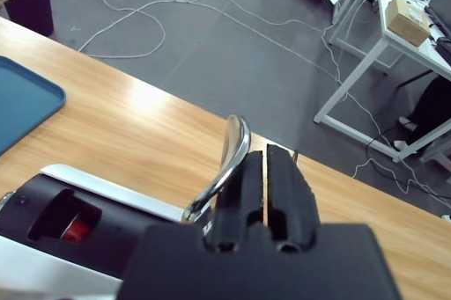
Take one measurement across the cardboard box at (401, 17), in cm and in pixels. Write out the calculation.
True span ≈ 25.9 cm
Opposite edges: (387, 8), (429, 35)
Span in pixels = √((429 - 387)² + (35 - 8)²) = 50 px
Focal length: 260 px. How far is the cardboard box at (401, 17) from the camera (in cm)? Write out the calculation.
Depth = focal length · true span / span in pixels = 260 · 25.9 / 50 = 134.7 cm
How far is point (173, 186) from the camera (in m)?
0.459
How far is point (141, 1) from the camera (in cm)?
190.8
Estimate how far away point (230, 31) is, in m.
2.142
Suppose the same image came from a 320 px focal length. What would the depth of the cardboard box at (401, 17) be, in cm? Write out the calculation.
Depth = focal length · true span / span in pixels = 320 · 25.9 / 50 = 165.8 cm
